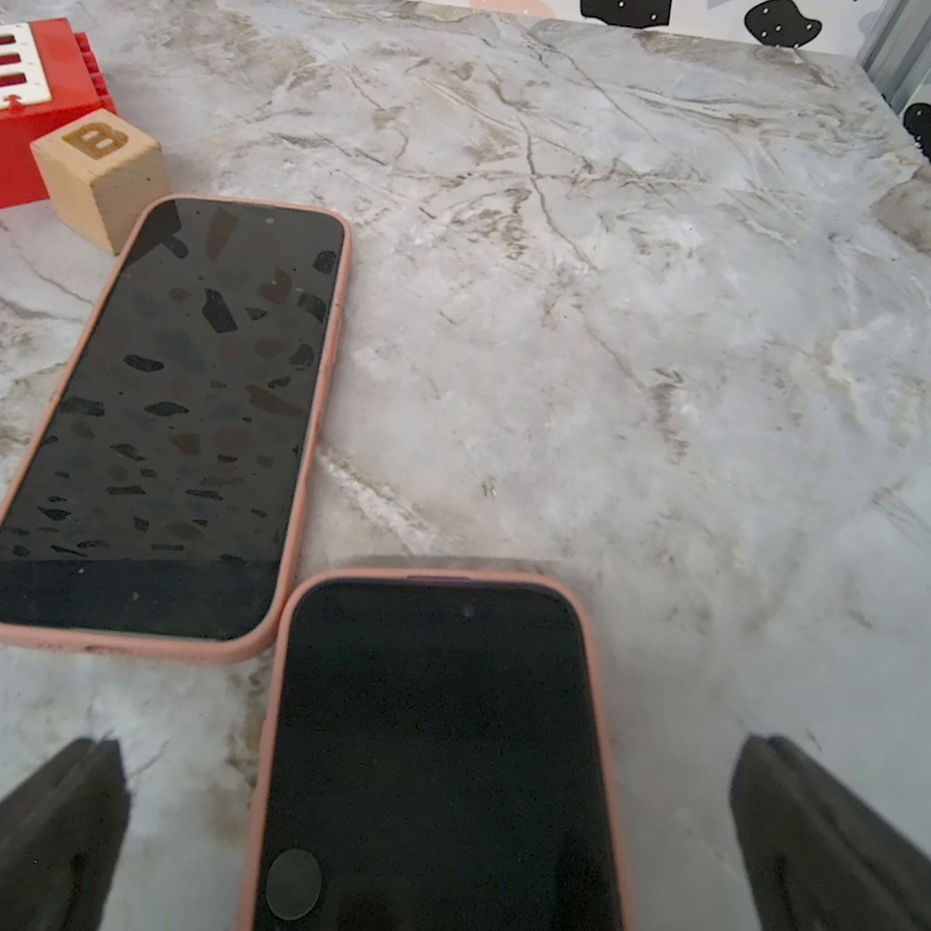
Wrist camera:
Hit the pink-cased phone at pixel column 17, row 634 sideways toward the nearest side edge of the frame. Which way is that, left or right? Left
Which way should the wrist camera pan, left or right, to bring the pink-cased phone to the middle of the image? Left
A person stands in front of the camera, facing it. Which of their hands, right or left, is nearer to the wooden cube at pixel column 95, row 158? Right
Which way should the camera pan to push the wooden cube at pixel column 95, row 158 further from the centre of the view, right or left? Right
